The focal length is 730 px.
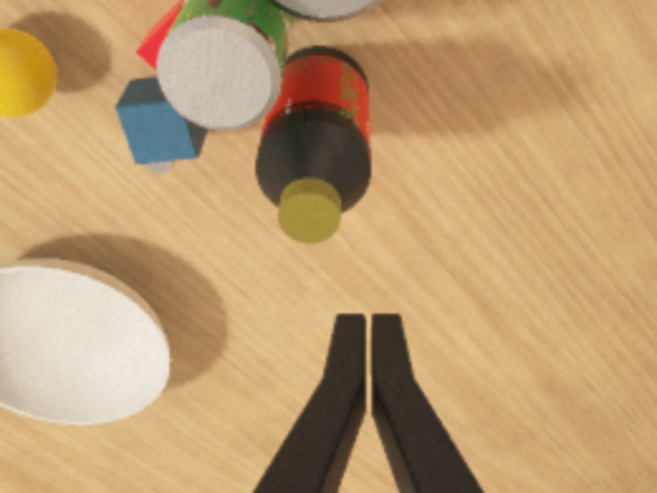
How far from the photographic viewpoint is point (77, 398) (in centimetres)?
60.8

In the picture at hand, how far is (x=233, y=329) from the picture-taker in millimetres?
593

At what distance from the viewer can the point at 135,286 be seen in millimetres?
568

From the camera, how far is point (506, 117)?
0.468 meters

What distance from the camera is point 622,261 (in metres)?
0.538

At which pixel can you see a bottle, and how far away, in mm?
(317, 142), 364 mm

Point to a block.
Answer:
(157, 125)

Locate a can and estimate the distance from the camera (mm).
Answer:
(226, 49), 307 mm

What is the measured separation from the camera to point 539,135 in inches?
18.72

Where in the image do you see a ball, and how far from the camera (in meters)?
(8,72), 0.413 meters
